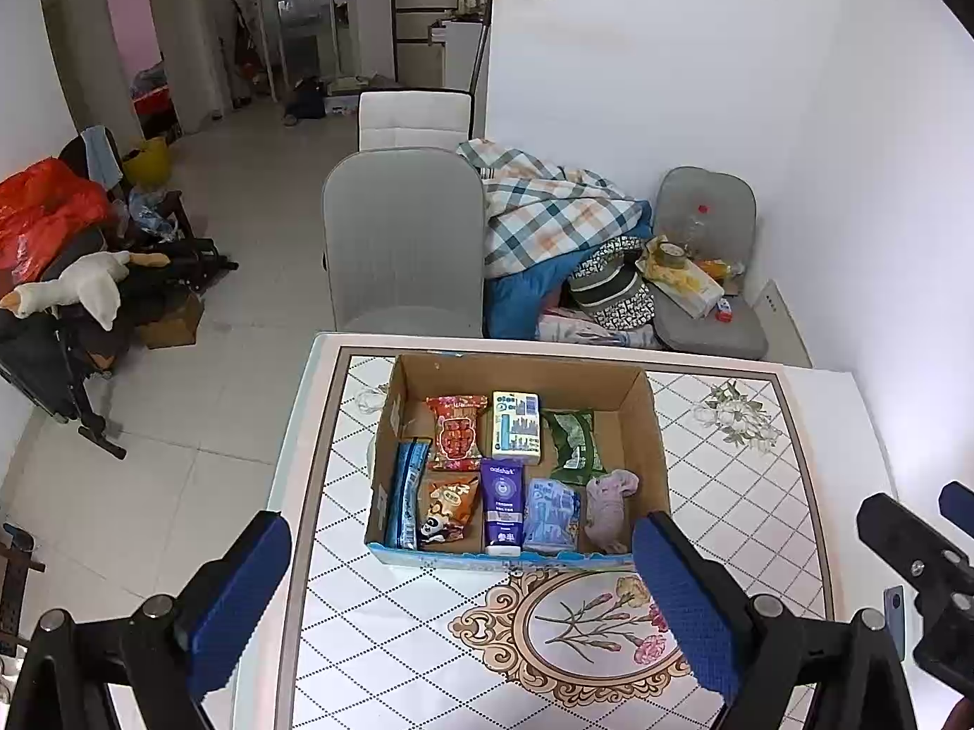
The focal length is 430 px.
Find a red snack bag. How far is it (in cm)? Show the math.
Position in the image: (457, 413)
Opposite edges: (457, 396), (457, 471)
Size in the image = 471 - 396 = 75 px
Physical size ≈ 10.3 cm
Depth = focal length * physical size / size in the image = 430 * 10.3 / 75 = 59.1 cm
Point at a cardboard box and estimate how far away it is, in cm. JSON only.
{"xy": [180, 321], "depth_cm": 151.4}
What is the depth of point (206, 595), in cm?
7.0
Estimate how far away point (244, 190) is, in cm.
227.8
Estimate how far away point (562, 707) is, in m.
0.396
